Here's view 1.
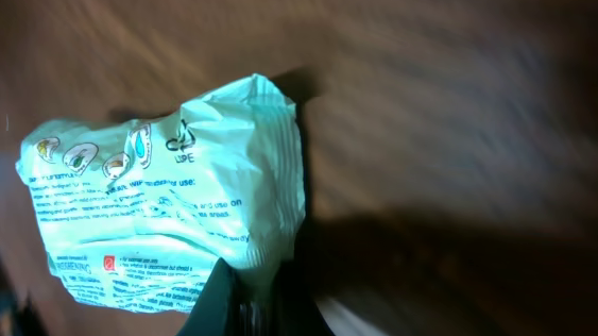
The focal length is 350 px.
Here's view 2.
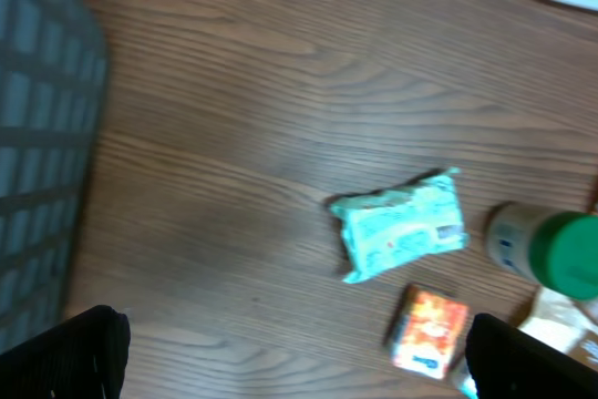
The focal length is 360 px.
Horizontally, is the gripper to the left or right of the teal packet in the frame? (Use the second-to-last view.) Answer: right
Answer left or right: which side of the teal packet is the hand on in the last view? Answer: left
